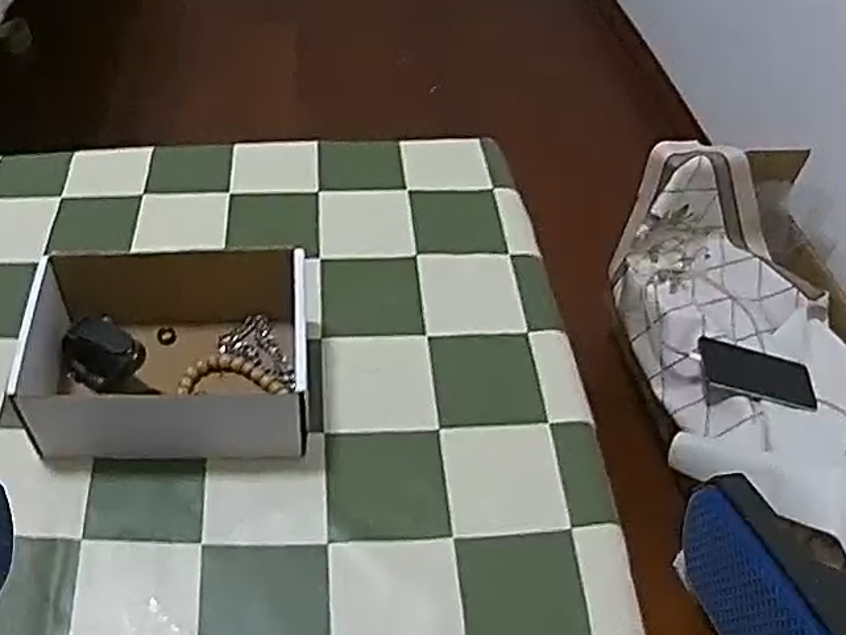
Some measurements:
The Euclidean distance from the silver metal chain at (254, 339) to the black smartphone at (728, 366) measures 22.3 in.
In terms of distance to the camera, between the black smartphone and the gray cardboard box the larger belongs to the black smartphone.
